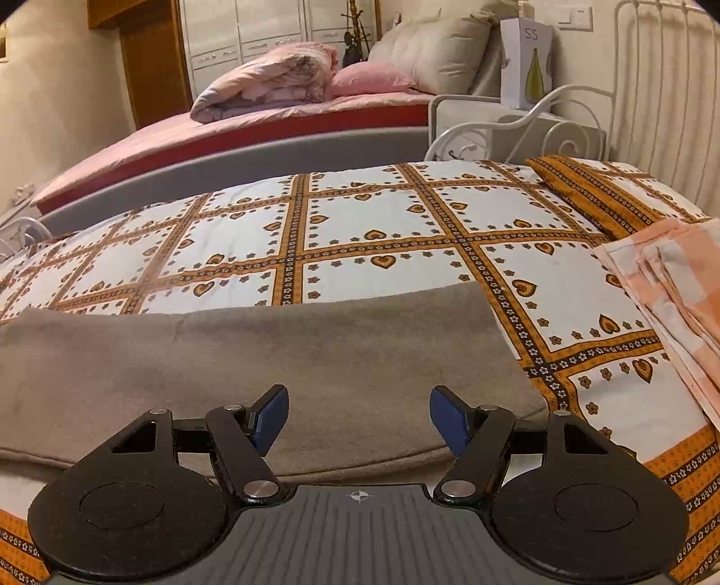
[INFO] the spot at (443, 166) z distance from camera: 0.61 meters
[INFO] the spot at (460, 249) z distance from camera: 0.37 meters
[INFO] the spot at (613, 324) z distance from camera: 0.27 meters
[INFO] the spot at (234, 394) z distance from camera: 0.24 meters
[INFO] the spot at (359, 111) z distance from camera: 1.05 meters
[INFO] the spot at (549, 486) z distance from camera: 0.05 meters
